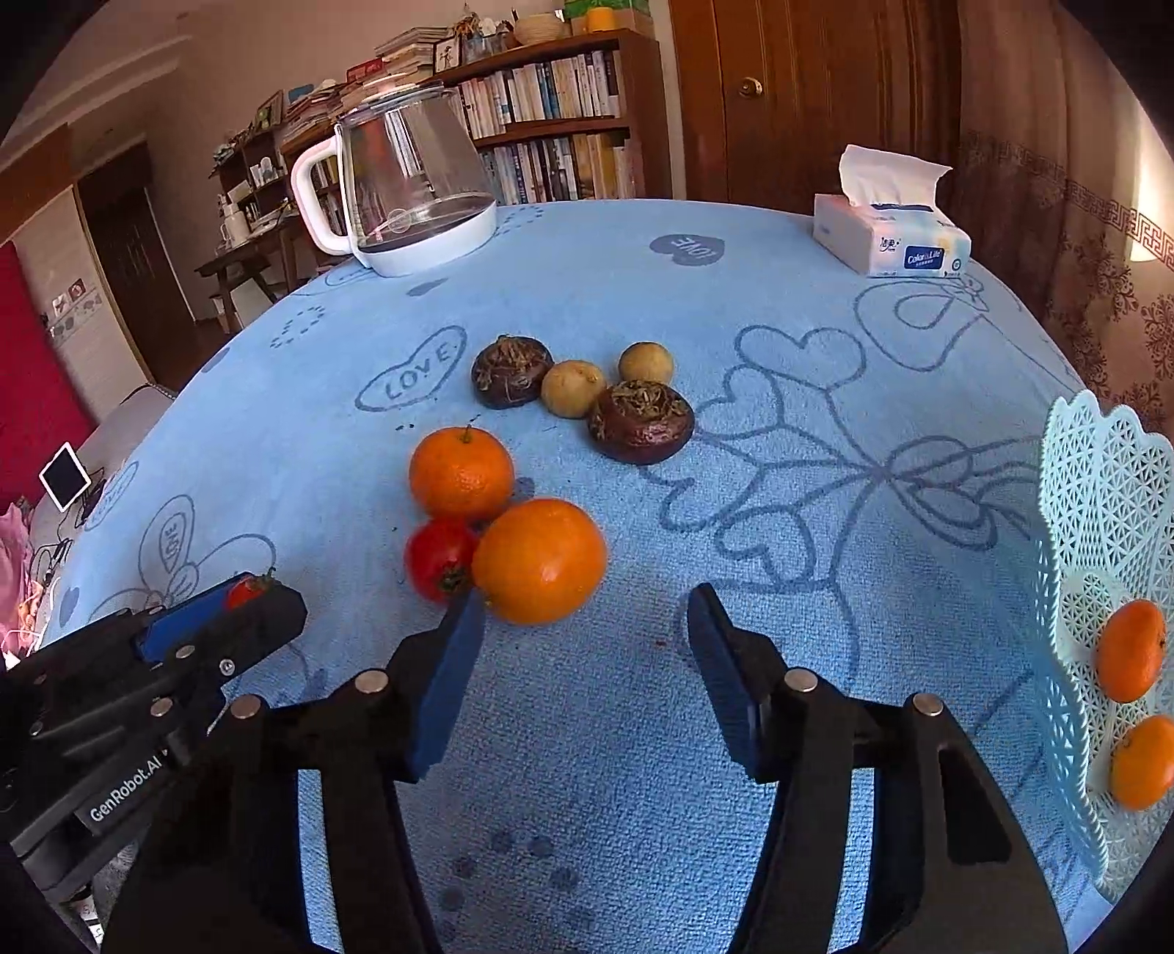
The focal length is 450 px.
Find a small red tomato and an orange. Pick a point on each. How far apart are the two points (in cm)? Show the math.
Small red tomato: at (438, 555), depth: about 13.8 cm
Orange: at (540, 558), depth: about 12.6 cm
Difference across the image: about 3.4 cm
Depth difference = 13.8 - 12.6 = 1.2 cm
Straight-line distance = sqrt(difference across the image^2 + depth difference^2) = sqrt(3.4^2 + 1.2^2) = 3.6 cm
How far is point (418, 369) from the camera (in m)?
0.25
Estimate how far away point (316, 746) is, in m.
0.06
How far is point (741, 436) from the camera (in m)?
0.18
